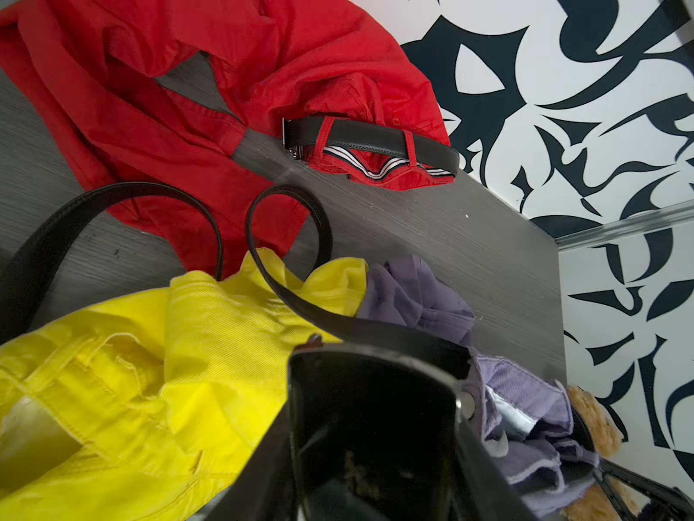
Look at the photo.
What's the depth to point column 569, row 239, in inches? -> It's 32.9 inches away.
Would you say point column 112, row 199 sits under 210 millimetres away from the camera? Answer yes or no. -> No.
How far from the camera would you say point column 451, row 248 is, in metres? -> Depth: 0.598 metres.
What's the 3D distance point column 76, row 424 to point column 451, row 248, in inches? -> The distance is about 22.6 inches.
